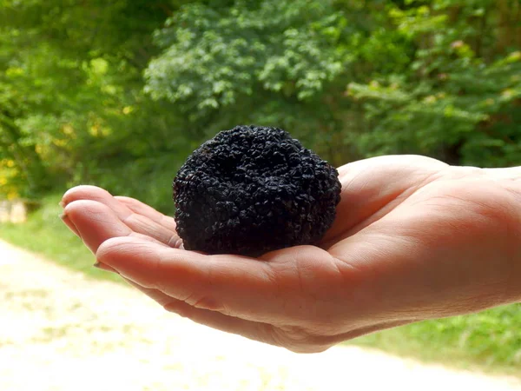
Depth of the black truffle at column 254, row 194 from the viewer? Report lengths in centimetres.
30.9
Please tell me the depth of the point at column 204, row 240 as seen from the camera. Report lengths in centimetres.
31.4
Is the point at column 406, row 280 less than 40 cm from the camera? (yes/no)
Yes
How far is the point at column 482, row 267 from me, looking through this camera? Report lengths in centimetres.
28.9
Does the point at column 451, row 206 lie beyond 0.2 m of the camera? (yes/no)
Yes
